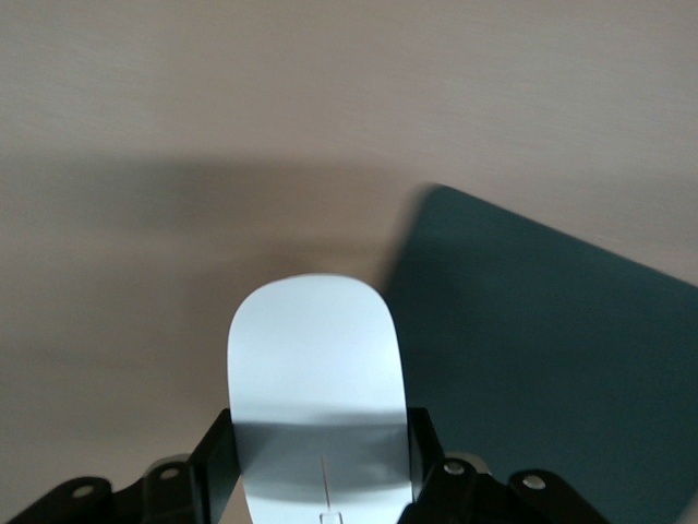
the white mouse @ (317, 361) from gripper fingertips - 4 cm
